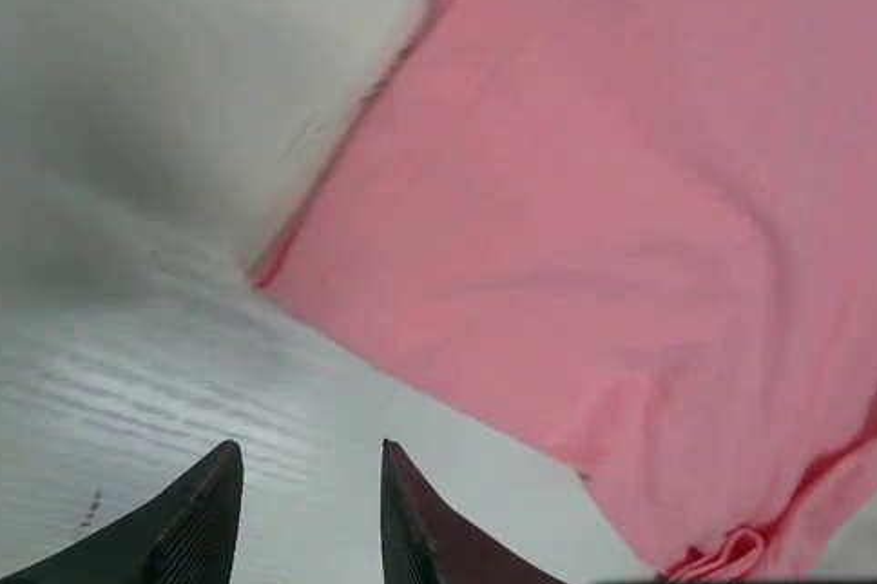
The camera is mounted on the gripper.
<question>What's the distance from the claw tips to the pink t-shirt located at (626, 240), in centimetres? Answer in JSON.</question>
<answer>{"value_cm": 15.3}</answer>
